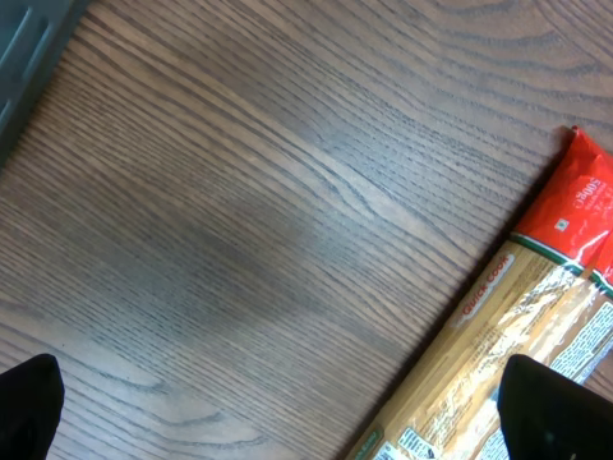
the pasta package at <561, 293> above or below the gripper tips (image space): above
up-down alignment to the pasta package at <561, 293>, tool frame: down: 5.4 cm
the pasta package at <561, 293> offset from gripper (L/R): right: 15.3 cm
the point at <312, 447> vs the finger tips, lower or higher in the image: lower
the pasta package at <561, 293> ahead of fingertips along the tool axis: 11.2 cm
